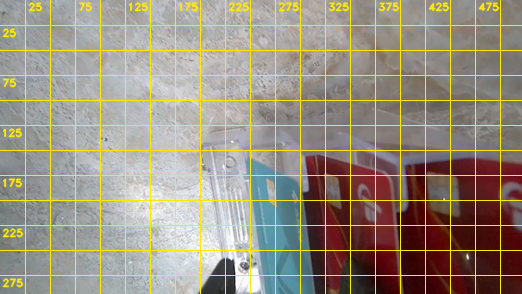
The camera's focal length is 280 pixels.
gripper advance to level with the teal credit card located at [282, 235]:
1.0 inches.
